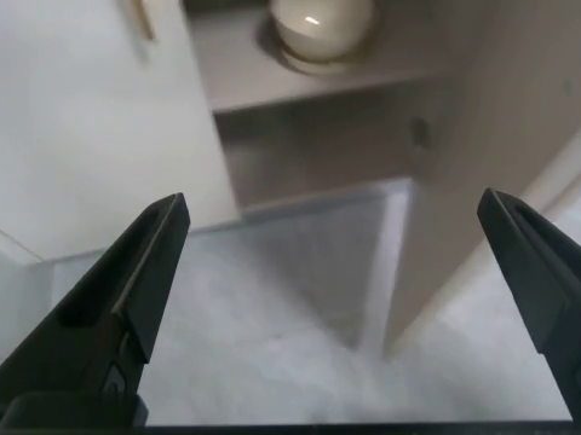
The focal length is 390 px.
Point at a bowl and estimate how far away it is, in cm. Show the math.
Location: (324, 25)
Opposite edges: (279, 31), (369, 31)
Span in pixels = 369 - 279 = 90 px
Actual span: about 13.8 cm
Depth = focal length * actual span / span in pixels = 390 * 13.8 / 90 = 59.8 cm
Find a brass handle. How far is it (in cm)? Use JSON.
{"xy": [142, 24], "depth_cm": 40.4}
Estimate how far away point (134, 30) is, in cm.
43.3
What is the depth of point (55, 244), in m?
0.753
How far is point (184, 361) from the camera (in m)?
0.794
